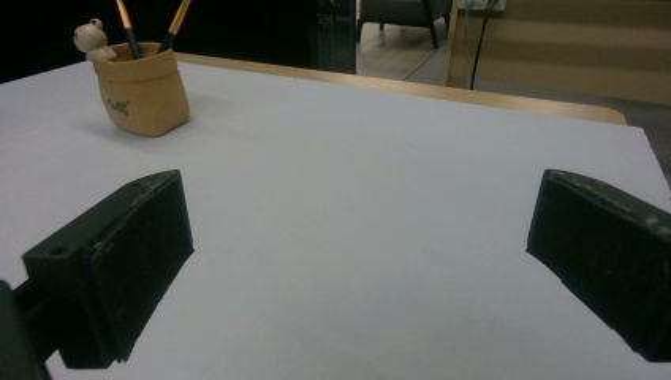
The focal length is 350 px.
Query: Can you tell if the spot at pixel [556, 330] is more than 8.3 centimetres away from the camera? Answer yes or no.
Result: Yes
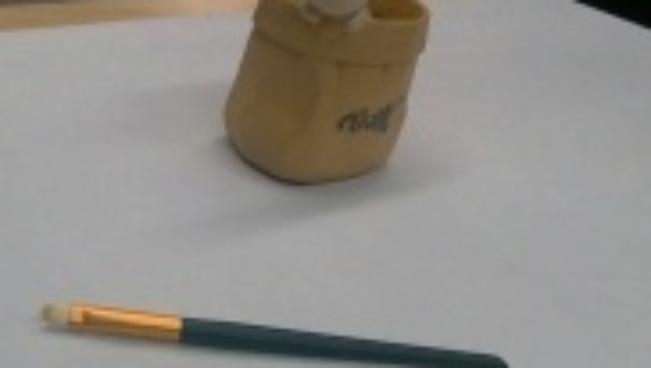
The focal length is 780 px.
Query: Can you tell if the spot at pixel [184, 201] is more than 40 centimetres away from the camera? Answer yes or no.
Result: No
